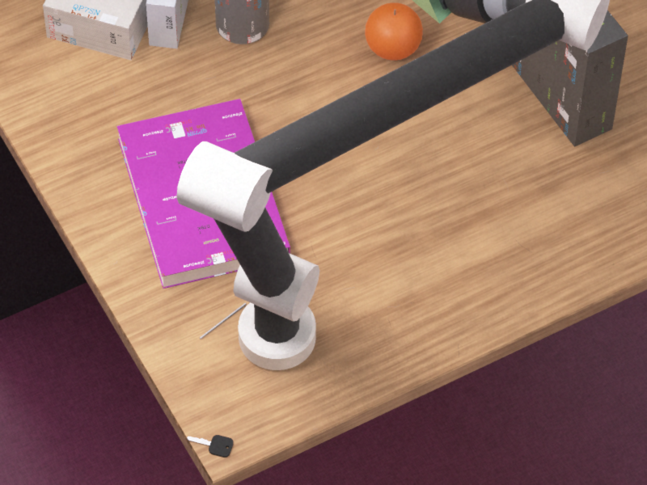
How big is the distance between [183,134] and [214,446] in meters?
0.462

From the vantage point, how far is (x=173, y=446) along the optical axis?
4229mm

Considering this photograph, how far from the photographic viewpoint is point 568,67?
133.13 inches

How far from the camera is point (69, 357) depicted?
4322 mm

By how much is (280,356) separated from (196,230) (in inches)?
8.71

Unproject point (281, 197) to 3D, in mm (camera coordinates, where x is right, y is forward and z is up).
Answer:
(-56, 3423, 59)

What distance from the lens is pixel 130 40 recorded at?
11.538 feet

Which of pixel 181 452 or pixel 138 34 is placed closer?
pixel 138 34

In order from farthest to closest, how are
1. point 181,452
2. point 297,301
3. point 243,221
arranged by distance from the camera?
point 181,452
point 297,301
point 243,221

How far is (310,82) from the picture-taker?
11.581ft

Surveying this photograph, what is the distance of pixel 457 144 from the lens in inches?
136.78

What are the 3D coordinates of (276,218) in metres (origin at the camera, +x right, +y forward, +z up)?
(-0.060, 3.369, 0.031)

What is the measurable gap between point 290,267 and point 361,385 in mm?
224

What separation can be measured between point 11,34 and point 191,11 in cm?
24.9

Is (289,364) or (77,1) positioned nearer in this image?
(289,364)

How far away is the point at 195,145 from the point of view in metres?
3.433

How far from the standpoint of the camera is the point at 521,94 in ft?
11.553

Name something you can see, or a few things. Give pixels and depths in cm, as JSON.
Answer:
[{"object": "key", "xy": [216, 444], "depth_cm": 320.9}]
